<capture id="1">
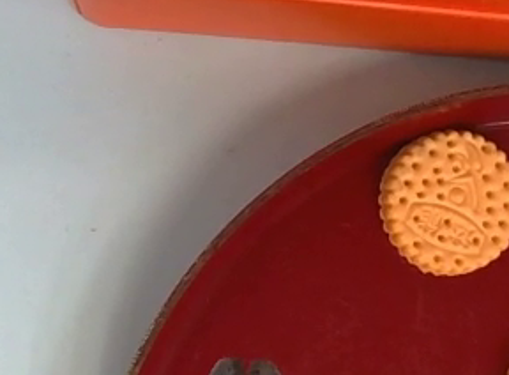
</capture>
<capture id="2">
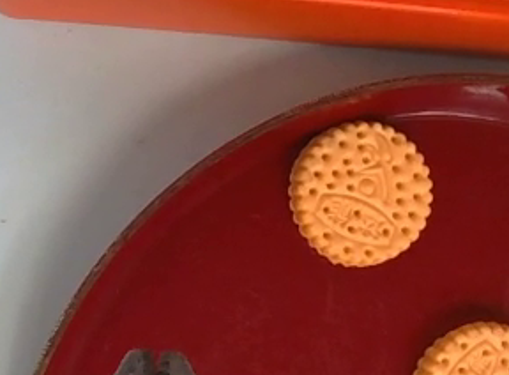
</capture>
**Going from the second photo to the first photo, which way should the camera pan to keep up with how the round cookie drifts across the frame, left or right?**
right

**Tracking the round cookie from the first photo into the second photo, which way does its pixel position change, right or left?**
left

